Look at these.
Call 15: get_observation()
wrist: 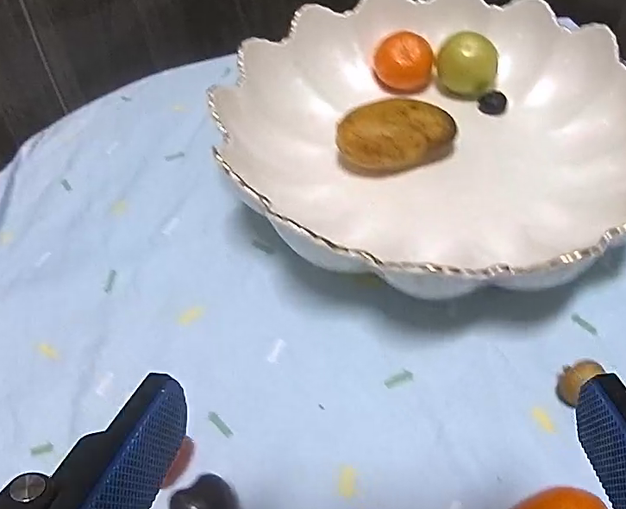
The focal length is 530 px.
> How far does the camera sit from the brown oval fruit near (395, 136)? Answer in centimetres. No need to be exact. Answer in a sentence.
I'd say 31 centimeters.
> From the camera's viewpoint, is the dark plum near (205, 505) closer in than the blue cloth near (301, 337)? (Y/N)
Y
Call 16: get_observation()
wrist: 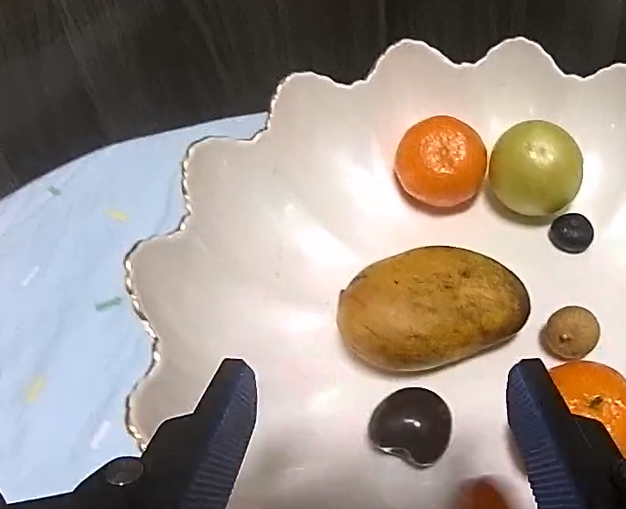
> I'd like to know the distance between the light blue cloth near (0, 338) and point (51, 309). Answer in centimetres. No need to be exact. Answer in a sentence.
I'd say 4 centimeters.
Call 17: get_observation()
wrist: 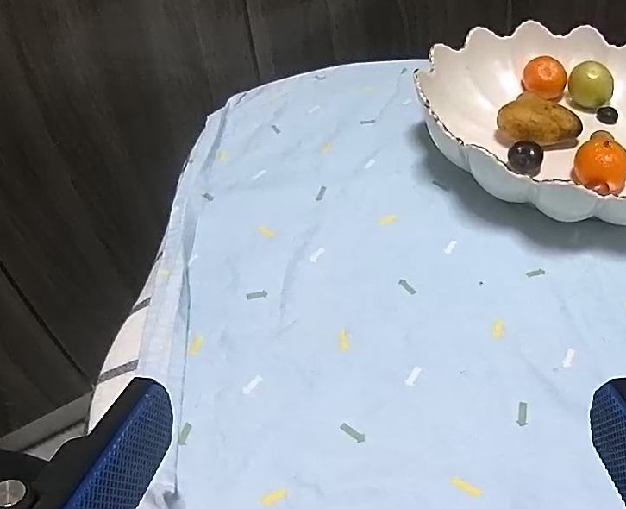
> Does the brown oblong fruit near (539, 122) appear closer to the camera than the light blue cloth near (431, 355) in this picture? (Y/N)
N
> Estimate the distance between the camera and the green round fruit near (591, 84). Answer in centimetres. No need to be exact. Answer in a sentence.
I'd estimate 44 centimeters.
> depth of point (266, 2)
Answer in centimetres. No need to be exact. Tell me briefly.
Close to 58 centimeters.
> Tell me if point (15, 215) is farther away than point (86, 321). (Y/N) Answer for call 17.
N
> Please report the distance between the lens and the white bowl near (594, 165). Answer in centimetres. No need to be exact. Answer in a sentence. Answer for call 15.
It's roughly 31 centimeters from the lens.
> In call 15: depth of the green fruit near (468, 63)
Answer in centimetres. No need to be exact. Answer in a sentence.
Its depth is about 35 centimeters.
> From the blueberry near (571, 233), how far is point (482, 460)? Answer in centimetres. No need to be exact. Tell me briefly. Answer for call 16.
Straight line: 12 centimeters.
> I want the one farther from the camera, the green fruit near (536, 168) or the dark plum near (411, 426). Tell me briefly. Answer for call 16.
The green fruit, by depth.
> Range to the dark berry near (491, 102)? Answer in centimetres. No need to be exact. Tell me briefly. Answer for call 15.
Approximately 36 centimeters.
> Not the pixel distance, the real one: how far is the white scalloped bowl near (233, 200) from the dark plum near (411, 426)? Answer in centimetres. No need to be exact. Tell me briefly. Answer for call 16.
Estimated: 12 centimeters.
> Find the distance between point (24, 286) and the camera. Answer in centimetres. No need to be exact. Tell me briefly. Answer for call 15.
Around 32 centimeters.
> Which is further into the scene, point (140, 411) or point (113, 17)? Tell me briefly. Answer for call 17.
Point (113, 17), I'd say.
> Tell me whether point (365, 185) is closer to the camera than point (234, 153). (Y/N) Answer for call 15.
N
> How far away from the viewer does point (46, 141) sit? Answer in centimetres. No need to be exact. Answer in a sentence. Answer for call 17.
It's about 55 centimeters away.
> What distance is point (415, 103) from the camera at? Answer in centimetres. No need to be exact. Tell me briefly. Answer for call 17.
Looks like 52 centimeters.
